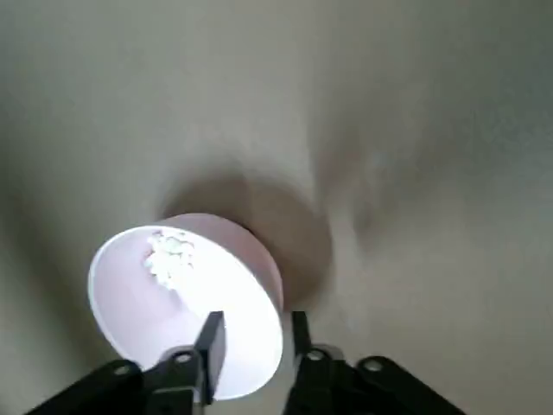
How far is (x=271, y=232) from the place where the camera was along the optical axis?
0.200 metres

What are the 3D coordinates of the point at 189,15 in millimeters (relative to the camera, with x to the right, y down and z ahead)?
(-44, -96, 164)

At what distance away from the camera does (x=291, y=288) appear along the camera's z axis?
212mm

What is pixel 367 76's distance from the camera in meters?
0.155

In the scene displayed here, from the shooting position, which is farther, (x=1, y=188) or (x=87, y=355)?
(x=87, y=355)

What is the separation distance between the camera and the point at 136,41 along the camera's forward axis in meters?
0.176

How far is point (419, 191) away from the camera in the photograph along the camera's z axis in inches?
6.66

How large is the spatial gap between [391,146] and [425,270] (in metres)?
0.072

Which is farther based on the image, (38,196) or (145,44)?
(38,196)

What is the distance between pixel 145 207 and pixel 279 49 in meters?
0.128

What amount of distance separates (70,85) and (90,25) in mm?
38

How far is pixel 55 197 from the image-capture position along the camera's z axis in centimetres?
23.3

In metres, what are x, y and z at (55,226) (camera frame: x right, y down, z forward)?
(-0.163, 0.013, 0.243)

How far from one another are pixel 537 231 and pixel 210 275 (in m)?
0.181

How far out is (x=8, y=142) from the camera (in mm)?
224

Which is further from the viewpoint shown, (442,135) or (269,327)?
(269,327)

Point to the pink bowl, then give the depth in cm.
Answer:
(186, 303), 22.8 cm

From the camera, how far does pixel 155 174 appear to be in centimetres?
20.5
